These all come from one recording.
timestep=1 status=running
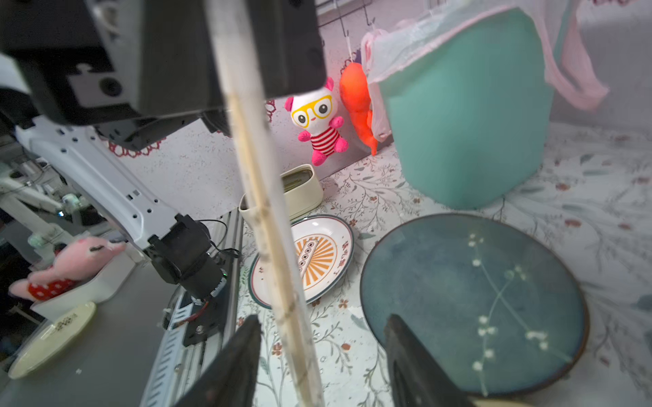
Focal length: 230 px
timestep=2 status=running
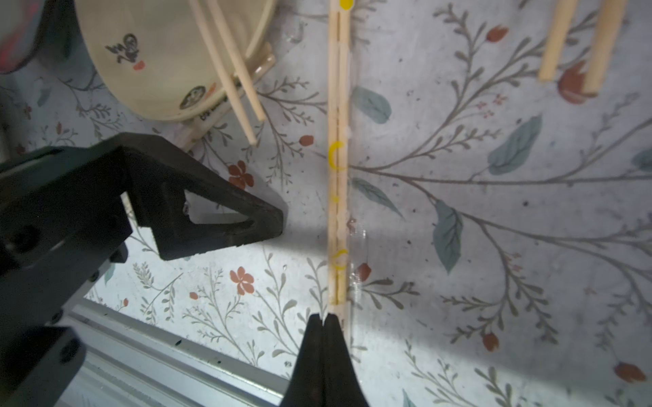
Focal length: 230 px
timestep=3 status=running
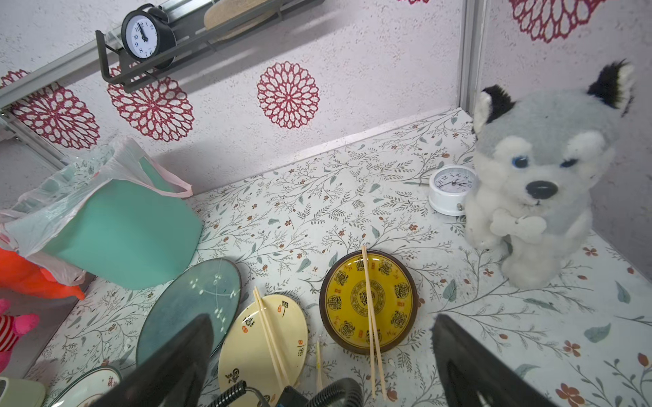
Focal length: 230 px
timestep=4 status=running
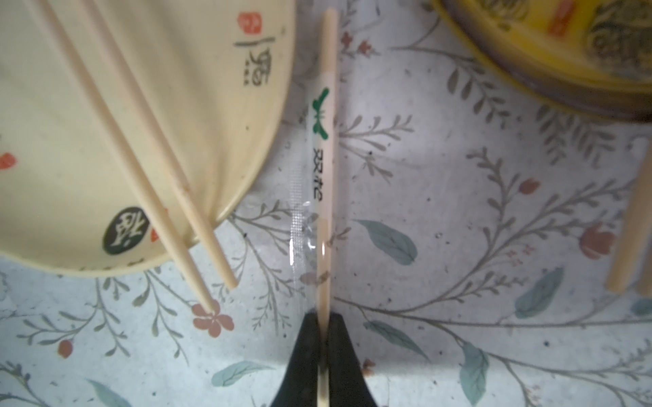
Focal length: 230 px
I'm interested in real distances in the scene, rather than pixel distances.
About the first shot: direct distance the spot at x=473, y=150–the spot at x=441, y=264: 15.2 cm
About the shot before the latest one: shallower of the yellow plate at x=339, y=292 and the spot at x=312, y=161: The yellow plate at x=339, y=292
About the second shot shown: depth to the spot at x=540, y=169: 8.7 cm
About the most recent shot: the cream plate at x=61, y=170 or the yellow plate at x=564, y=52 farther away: The cream plate
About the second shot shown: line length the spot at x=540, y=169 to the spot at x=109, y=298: 32.2 cm
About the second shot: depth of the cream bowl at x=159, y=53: 14.3 cm
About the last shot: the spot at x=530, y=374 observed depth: 9.5 cm
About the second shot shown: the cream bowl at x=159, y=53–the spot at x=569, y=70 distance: 20.6 cm
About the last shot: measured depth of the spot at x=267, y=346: 10.2 cm
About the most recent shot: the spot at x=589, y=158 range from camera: 7.8 cm
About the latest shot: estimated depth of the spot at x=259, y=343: 10.2 cm
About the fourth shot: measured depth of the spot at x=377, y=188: 8.5 cm
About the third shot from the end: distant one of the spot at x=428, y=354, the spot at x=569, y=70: The spot at x=428, y=354
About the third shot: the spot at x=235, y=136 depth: 70.2 cm
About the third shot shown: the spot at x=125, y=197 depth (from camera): 43.2 cm
